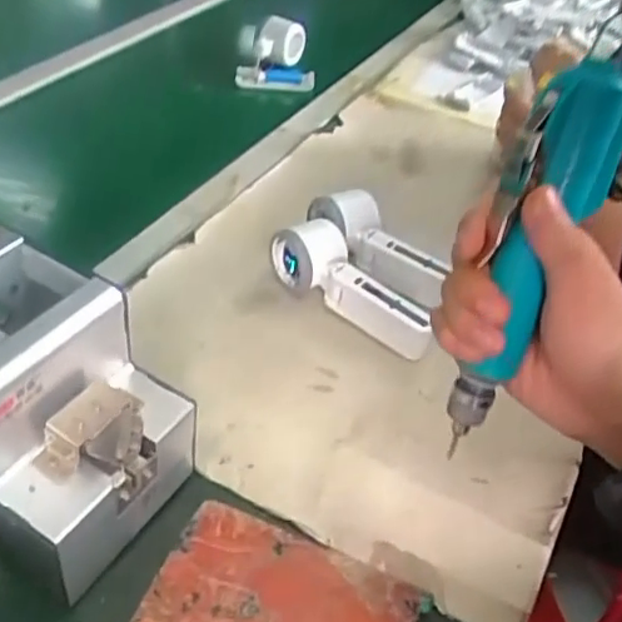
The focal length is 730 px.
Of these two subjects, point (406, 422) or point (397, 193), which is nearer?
point (406, 422)

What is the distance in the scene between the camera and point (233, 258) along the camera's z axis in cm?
70.0

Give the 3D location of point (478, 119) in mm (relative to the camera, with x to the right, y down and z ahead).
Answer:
(213, -244, 941)

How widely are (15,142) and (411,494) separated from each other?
86.5 centimetres

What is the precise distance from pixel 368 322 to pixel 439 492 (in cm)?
16.5

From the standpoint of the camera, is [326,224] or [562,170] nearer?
[562,170]

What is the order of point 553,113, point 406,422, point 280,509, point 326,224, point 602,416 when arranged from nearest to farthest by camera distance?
point 553,113 → point 602,416 → point 280,509 → point 406,422 → point 326,224

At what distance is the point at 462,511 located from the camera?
0.515 metres

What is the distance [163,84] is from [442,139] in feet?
1.431

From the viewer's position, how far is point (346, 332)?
25.00 inches

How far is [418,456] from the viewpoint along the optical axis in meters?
0.542

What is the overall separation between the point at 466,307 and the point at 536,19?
34.55 inches

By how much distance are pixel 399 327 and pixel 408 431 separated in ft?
0.302

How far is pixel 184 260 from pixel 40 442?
0.920 feet

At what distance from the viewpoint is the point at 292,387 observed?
58.7 centimetres

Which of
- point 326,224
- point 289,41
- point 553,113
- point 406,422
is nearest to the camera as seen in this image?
point 553,113

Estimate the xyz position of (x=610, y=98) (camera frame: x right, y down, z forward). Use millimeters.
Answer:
(137, -98, 342)

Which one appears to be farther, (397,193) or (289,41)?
(289,41)

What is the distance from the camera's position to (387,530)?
19.51 inches

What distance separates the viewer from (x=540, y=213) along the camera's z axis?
33.8 cm

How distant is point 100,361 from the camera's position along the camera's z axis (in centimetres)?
45.6

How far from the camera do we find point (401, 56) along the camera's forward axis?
1.057 m

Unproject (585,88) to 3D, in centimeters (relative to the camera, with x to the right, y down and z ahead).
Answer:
(12.4, -10.1, 33.7)
